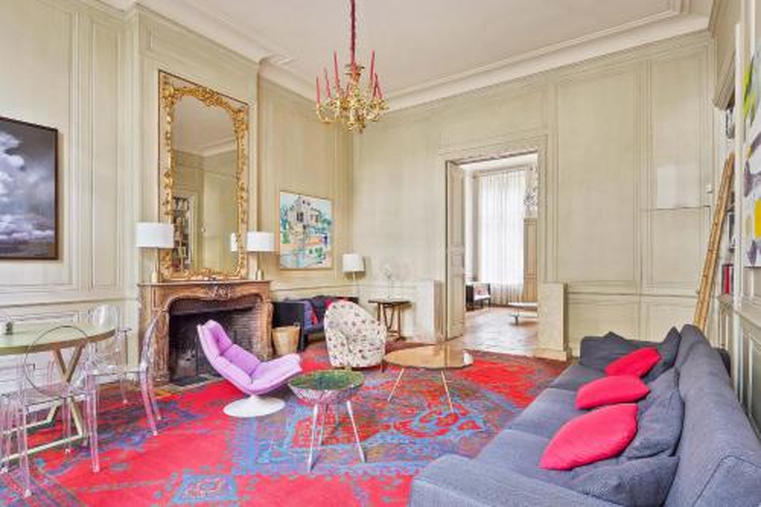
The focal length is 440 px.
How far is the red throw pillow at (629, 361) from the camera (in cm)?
296.1
